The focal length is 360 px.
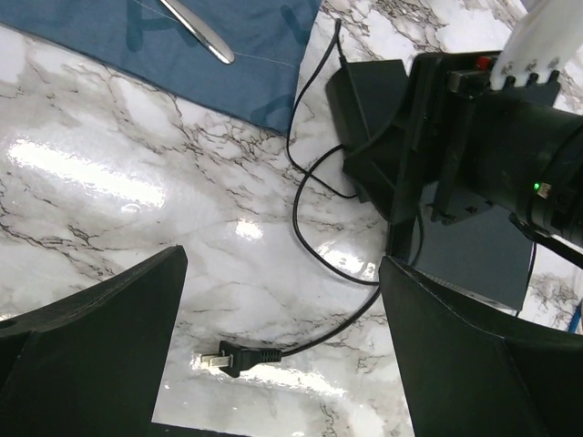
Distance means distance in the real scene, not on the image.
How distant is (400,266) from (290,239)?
0.160 metres

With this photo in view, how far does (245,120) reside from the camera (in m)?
0.267

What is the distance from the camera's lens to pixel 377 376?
1.001 feet

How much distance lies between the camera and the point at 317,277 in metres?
0.287

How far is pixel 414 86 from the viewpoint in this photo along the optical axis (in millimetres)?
186

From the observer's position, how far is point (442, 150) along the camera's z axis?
0.663ft

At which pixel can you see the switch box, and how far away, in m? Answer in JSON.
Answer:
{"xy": [474, 259], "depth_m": 0.326}

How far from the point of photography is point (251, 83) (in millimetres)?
266

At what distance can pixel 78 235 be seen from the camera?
0.220 metres

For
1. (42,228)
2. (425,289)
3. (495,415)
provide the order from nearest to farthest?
1. (495,415)
2. (425,289)
3. (42,228)

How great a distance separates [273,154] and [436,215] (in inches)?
5.10

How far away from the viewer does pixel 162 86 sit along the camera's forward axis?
0.242m

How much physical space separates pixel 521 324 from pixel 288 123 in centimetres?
22.2

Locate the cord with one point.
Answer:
[297, 202]

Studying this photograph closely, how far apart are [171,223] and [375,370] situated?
20.8cm

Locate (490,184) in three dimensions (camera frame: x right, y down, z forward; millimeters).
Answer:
(105, -21, 189)

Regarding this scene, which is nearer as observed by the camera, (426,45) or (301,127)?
(301,127)

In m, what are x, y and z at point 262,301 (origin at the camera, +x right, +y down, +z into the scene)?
(-0.023, 0.059, 0.266)

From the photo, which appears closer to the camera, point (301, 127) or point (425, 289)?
point (425, 289)

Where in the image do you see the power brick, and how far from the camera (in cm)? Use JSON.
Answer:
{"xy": [359, 100], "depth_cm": 27.0}
